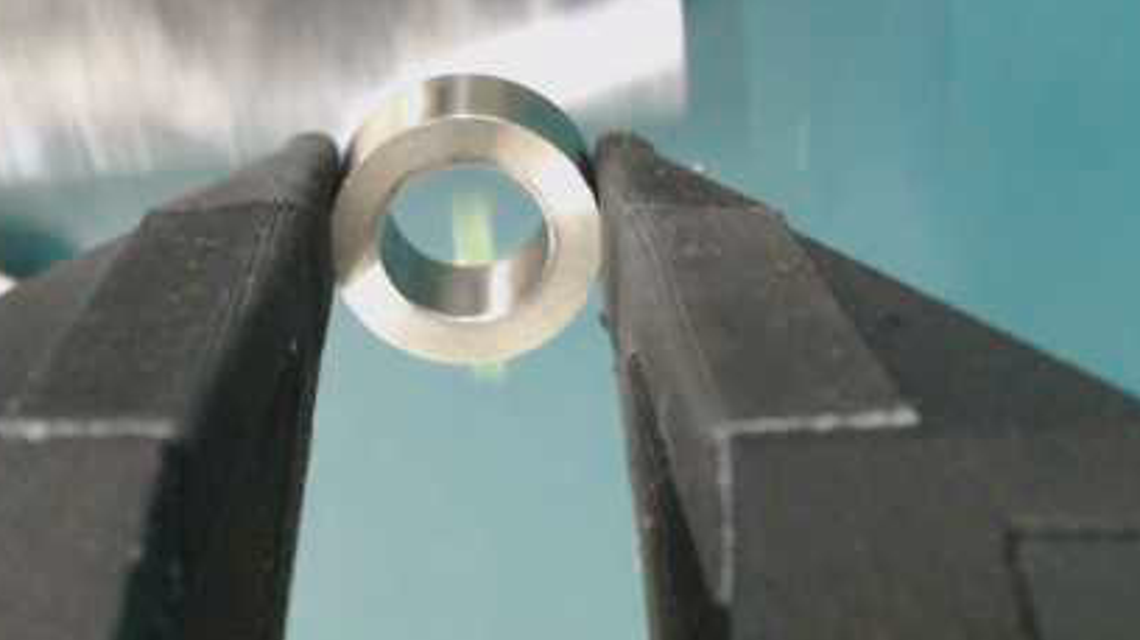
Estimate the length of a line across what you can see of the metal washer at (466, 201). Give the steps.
True size ≈ 2.6 cm
Edge pixels: (466, 76), (466, 364)
Apparent size = 364 - 76 = 288 px
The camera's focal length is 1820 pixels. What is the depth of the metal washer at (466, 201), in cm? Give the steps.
Distance from the camera = focal length * true size / apparent size = 1820 * 2.6 / 288 = 16.4 cm
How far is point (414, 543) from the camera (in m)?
0.284
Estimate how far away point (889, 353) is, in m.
0.100
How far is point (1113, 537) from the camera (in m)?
0.080
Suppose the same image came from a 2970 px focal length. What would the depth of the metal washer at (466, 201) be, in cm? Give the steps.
Distance from the camera = focal length * true size / apparent size = 2970 * 2.6 / 288 = 26.8 cm
